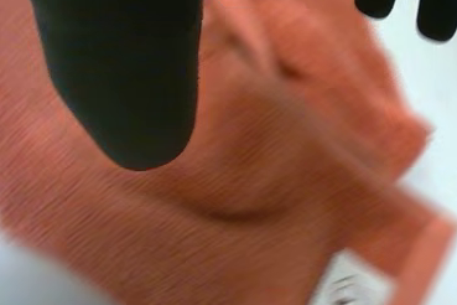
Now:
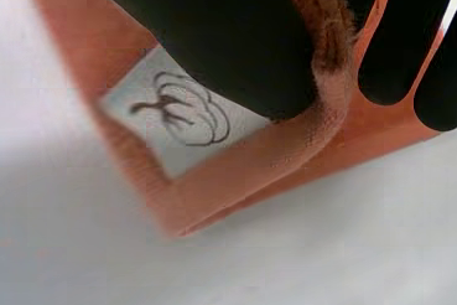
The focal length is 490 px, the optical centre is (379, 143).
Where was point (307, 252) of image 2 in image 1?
out of view
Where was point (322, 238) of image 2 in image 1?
out of view
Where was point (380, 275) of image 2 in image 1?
out of view
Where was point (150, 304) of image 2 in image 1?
out of view
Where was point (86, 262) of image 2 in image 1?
out of view
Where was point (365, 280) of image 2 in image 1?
out of view
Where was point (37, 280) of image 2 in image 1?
out of view
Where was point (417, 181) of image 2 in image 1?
out of view
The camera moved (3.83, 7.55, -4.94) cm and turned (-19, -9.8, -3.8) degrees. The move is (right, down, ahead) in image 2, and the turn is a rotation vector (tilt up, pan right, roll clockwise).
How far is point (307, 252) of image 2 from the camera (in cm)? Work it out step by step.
In image 1: out of view, so can't triangulate
Depth by eye: about 28.8 cm
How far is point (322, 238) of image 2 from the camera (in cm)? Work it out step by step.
In image 1: out of view, so can't triangulate
Depth by eye: about 29.4 cm
